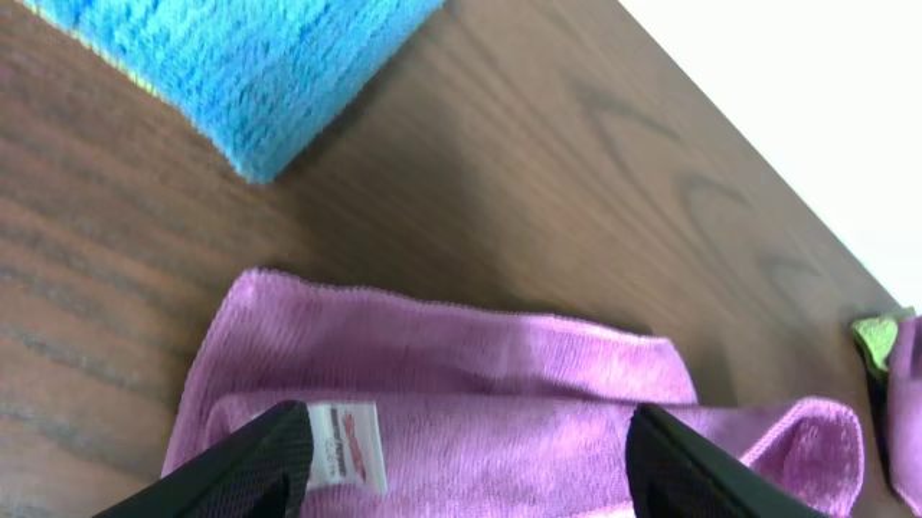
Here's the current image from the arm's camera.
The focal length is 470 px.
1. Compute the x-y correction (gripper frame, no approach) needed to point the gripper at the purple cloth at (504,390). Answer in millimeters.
right 16 mm; down 50 mm
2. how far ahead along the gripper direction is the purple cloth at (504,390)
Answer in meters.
0.066 m
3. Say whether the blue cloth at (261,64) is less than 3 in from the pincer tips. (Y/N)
N
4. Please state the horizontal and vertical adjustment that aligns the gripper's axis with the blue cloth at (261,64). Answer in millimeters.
left 49 mm; up 65 mm
